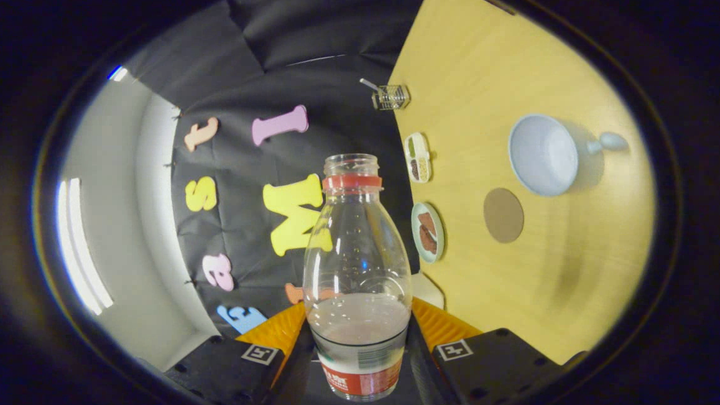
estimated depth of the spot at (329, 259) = 8.6 cm
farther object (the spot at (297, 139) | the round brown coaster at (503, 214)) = the spot at (297, 139)
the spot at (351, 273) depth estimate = 8.3 cm
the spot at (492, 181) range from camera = 29.9 cm
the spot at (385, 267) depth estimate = 8.7 cm
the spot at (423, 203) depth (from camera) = 57.8 cm
